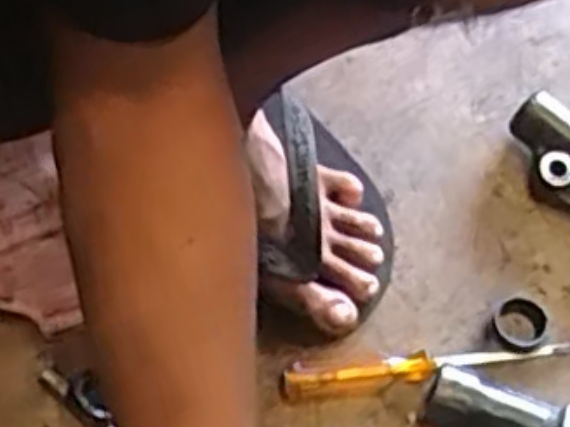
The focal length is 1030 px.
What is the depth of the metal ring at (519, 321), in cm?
67.2
